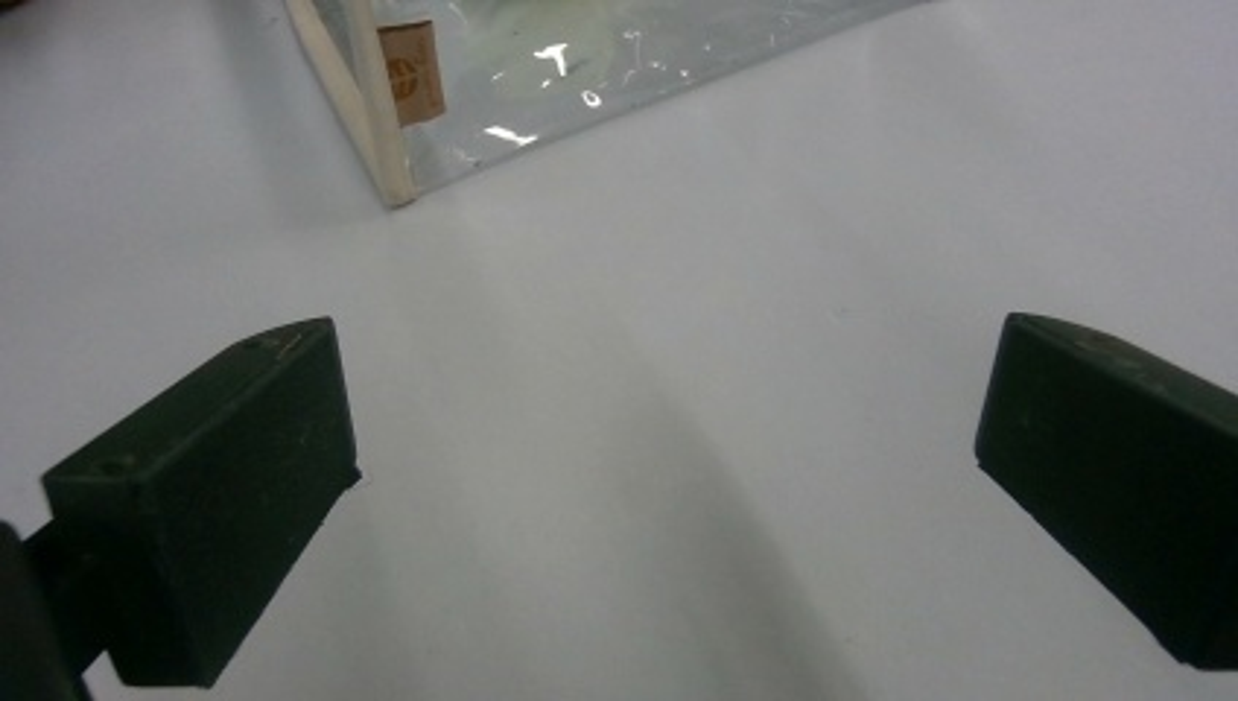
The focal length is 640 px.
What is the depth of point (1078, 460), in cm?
7.4
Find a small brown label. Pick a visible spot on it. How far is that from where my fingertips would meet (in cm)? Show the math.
Where the fingertips would meet: pixel (668, 387), depth: about 11.2 cm
Small brown label: pixel (410, 74), depth: about 19.5 cm
Ahead = object depth - fingertip depth = 19.5 - 11.2 = 8.3 cm
Right of the fingertips: about -7.3 cm
Down from the fingertips: about -9.1 cm
Total distance = sqrt(ahead^2 + right^2 + down^2) = sqrt(8.3^2 + (-7.3)^2 + (-9.1)^2) = 14.3 cm
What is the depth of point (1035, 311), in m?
0.191
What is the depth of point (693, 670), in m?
0.147
